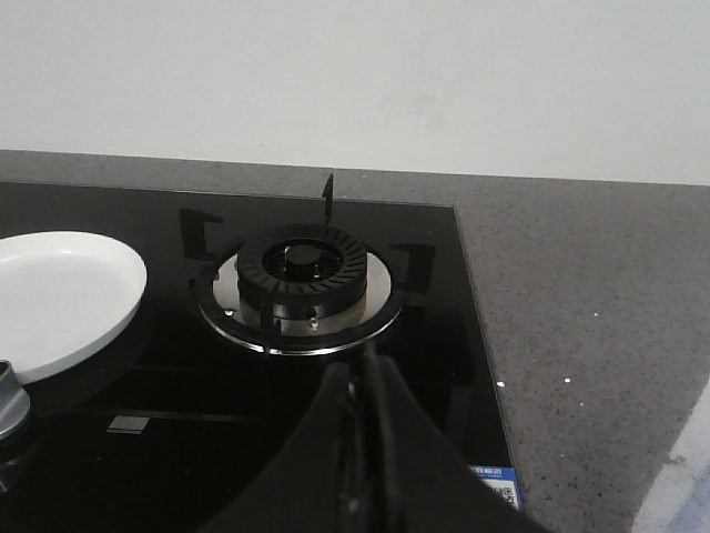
How far back from the lens is the point at [692, 199]? (in centimeters) Leave out the unit.

66.5

Is the point at [138, 109] or is the point at [216, 493] the farther one from the camera?

point at [138, 109]

Compute the depth of the point at [624, 131] in camera coordinates. (in centimeters) Leave out the unit.

68.2

camera to the point at [546, 508] longer than camera to the point at [449, 30]? Reply YES or NO.

NO

